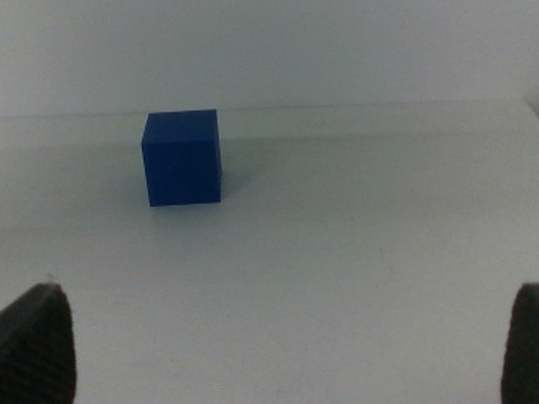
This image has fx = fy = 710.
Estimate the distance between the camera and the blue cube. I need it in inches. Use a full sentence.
In this image, the depth of the blue cube is roughly 19.0 in.

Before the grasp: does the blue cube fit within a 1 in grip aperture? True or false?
false

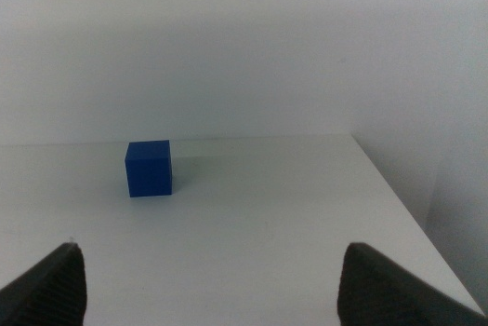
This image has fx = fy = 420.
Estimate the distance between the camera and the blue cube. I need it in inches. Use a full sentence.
In this image, the depth of the blue cube is roughly 19.0 in.

